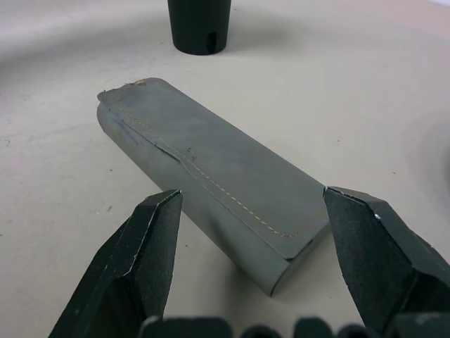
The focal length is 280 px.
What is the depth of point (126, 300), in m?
0.061
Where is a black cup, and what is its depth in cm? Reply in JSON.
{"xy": [199, 21], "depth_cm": 23.7}
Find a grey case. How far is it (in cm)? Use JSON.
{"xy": [260, 208], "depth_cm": 11.0}
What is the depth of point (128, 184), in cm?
15.0
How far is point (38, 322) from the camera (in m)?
0.100
